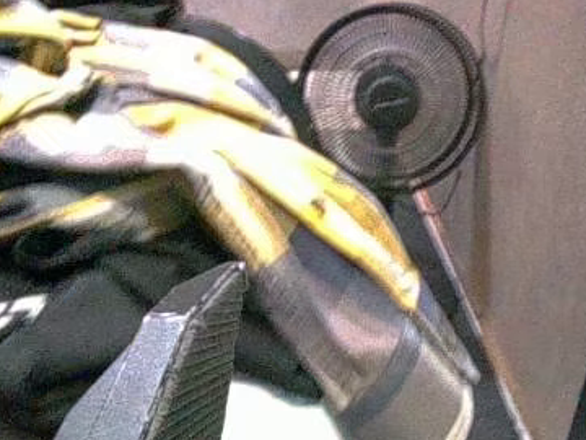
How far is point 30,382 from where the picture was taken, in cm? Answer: 23.2
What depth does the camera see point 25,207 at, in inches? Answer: 11.3
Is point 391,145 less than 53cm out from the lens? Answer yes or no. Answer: No
